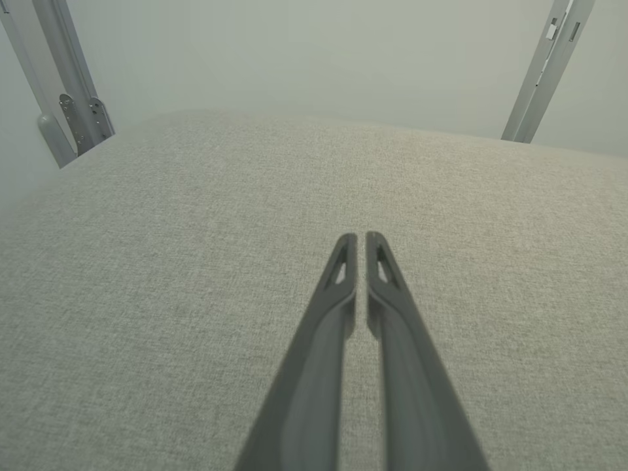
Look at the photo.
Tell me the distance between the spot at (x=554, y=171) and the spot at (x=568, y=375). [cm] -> Straight-line distance, the spot at (x=554, y=171) to the spot at (x=568, y=375): 25.5 cm.
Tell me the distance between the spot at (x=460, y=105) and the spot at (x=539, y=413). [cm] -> Straight-line distance, the spot at (x=460, y=105) to the spot at (x=539, y=413): 67.3 cm.
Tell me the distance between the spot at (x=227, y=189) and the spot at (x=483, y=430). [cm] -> Straight-line distance, the spot at (x=227, y=189) to the spot at (x=483, y=430): 24.6 cm.
